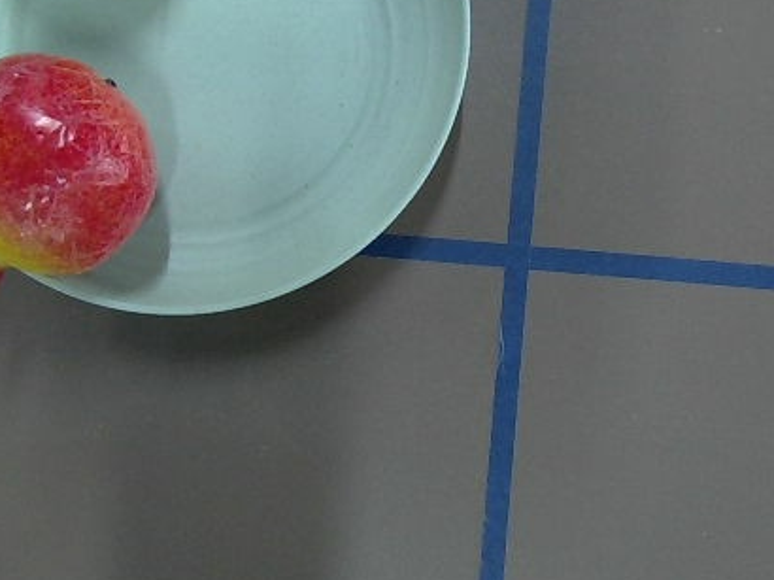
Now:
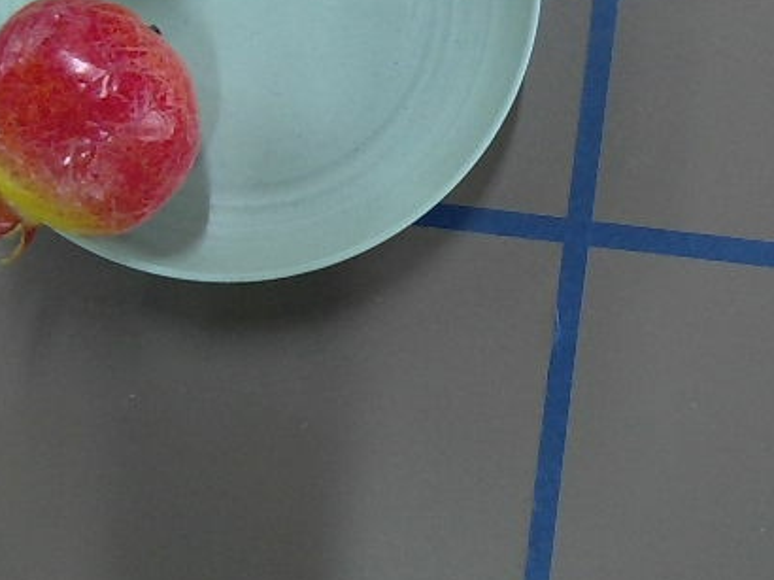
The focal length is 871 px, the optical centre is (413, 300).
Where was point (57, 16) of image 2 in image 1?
[17, 74]
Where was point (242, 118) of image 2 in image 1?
[198, 160]
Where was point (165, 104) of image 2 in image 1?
[119, 151]
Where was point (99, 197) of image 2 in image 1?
[59, 239]
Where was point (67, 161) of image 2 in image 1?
[28, 207]
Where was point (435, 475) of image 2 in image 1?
[390, 492]
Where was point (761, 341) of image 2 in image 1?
[696, 353]
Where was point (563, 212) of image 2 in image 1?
[504, 238]
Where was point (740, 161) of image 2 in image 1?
[669, 185]
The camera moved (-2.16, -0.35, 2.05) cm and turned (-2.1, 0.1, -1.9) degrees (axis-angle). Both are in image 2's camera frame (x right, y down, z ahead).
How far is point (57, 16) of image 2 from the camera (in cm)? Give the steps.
Same point in image 1: (17, 74)
Lens distortion: small
Without the rotation = (17, 74) rotated by (2.1, -0.1, 1.9) degrees = (19, 26)
Shift in x = 19 - 57 = -38 px
Pixels from centre = 19 - 413 = -394 px
Depth = (focal length · move right - pixels from centre · move ahead) / shift = (871 · (-2.16) - (-394) · 2.05) / (-38) = (-1881.36 - (-807.7)) / (-38) = -1073.66 / (-38) = 28.3 cm
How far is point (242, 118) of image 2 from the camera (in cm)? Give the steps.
Same point in image 1: (198, 160)
Lens distortion: small
Without the rotation = (198, 160) rotated by (2.1, -0.1, 1.9) degrees = (200, 120)
Shift in x = 200 - 242 = -42 px
Pixels from centre = 200 - 413 = -213 px
Depth = (focal length · move right - pixels from centre · move ahead) / shift = (871 · (-2.16) - (-213) · 2.05) / (-42) = (-1881.36 - (-436.65)) / (-42) = -1444.71 / (-42) = 34.4 cm
